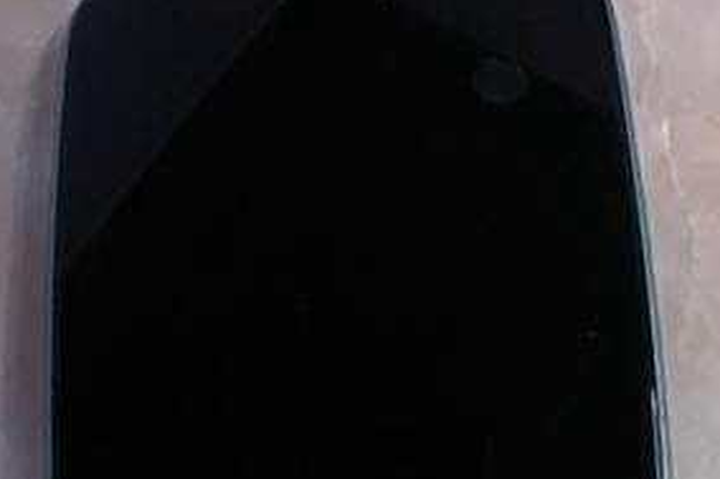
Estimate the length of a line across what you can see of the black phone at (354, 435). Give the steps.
Real size ≈ 6.9 cm
Opposite edges: (50, 446), (661, 424)
Size in the image = √((661 − 50)² + (446 − 424)²) = 611 px
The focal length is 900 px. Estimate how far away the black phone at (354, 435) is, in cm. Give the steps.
Depth = focal length × real size / size in the image = 900 × 6.9 / 611 = 10.2 cm
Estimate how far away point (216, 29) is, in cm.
10.7
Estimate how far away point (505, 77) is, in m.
0.101
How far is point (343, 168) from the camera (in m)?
0.100
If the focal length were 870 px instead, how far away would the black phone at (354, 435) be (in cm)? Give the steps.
Depth = focal length × real size / size in the image = 870 × 6.9 / 611 = 9.8 cm
